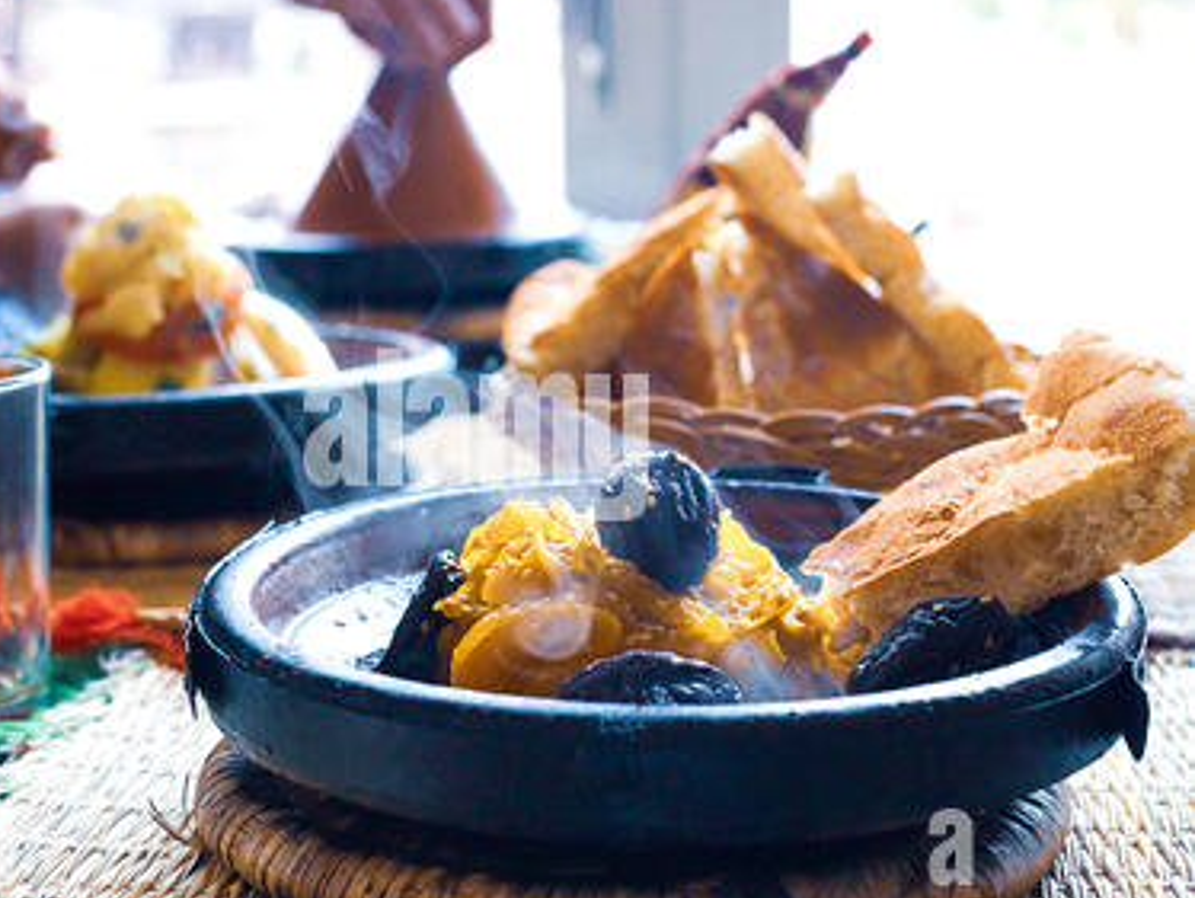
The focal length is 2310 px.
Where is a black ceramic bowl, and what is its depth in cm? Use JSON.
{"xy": [611, 739], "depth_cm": 56.0}
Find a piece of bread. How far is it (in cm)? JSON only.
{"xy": [822, 333], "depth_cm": 92.0}
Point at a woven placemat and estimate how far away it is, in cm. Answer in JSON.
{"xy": [589, 883], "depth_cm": 58.6}
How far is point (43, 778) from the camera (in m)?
0.701
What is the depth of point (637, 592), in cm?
62.5
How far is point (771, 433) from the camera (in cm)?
84.4
